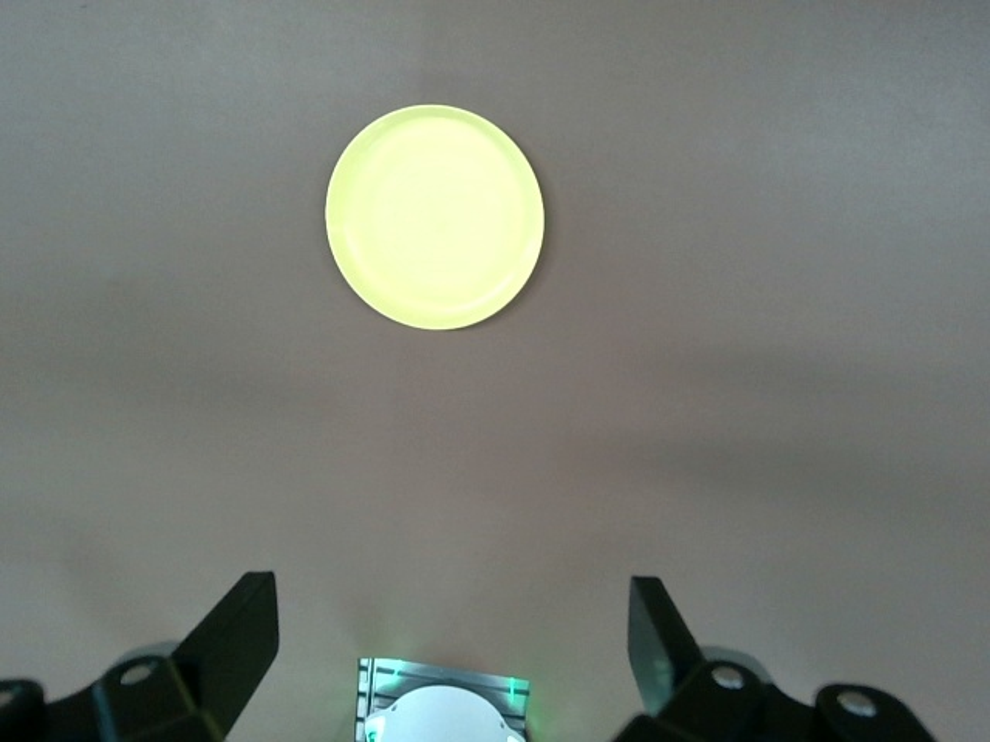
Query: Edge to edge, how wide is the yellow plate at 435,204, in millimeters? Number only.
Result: 185
